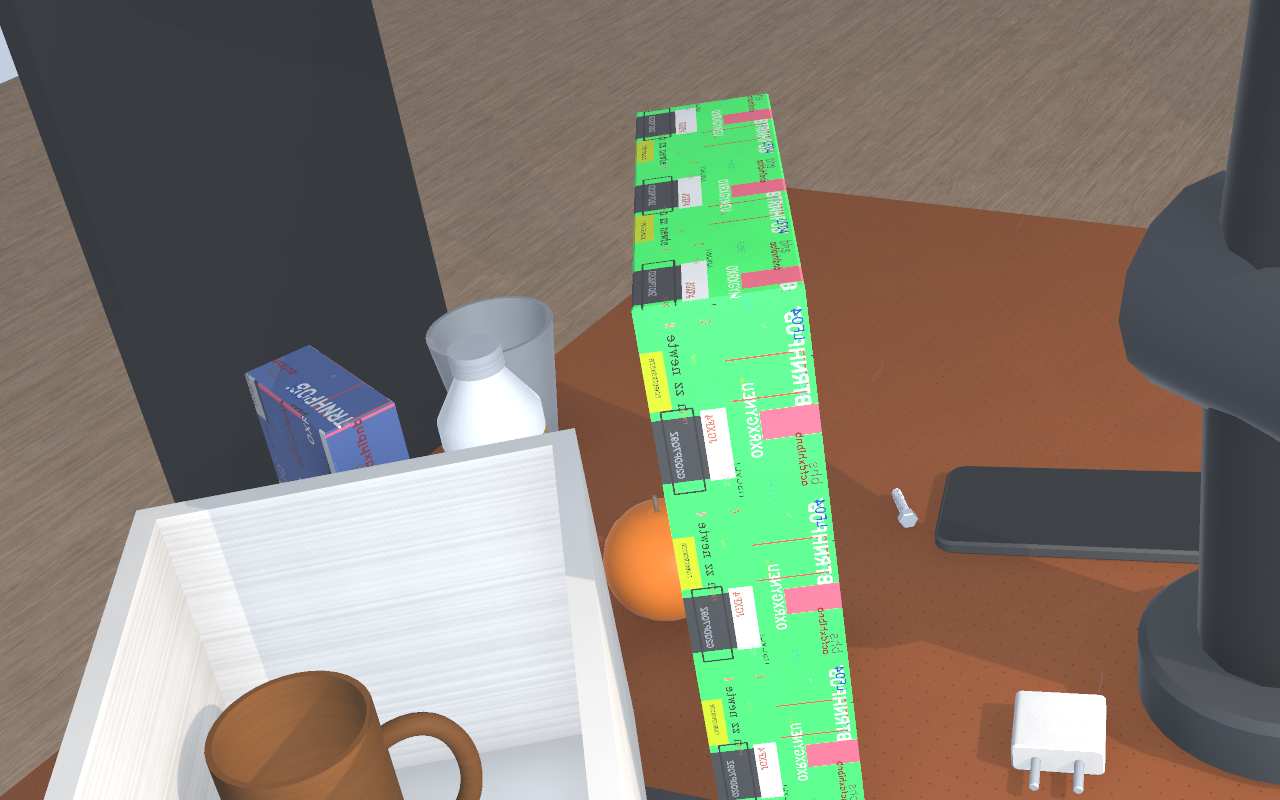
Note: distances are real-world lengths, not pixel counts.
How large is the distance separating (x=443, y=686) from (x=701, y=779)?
131mm

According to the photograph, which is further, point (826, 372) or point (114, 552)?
point (114, 552)

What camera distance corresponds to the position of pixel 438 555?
725 mm

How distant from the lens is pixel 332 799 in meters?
0.643

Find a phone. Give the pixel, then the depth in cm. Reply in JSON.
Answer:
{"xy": [1071, 513], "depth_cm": 87.2}

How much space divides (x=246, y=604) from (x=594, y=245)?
9.110ft

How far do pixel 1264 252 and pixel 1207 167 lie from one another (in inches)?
114.67

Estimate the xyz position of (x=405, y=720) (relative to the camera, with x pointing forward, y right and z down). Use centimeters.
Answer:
(67.5, -10.0, 13.7)

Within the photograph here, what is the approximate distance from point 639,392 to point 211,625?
0.415 metres

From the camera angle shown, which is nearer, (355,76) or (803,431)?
(803,431)

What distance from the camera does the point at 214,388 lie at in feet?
7.747

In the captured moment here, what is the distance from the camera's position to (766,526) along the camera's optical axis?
0.576 meters

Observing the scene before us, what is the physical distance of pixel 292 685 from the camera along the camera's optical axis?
693 mm

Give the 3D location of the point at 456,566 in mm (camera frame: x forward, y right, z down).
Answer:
(729, -84, 77)

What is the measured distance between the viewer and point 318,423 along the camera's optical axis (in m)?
0.718

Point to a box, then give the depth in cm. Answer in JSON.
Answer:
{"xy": [742, 449], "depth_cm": 56.0}

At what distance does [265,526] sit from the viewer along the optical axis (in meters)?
0.708

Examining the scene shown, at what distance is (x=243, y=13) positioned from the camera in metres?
2.285

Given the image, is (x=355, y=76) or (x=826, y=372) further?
(x=355, y=76)
